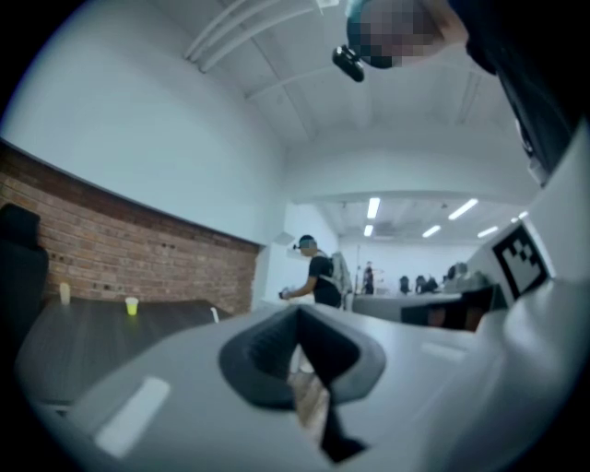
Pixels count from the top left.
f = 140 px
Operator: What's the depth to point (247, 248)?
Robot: ~5.4 feet
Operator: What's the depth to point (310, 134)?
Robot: ~6.3 feet
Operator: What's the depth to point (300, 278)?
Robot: ~10.2 feet
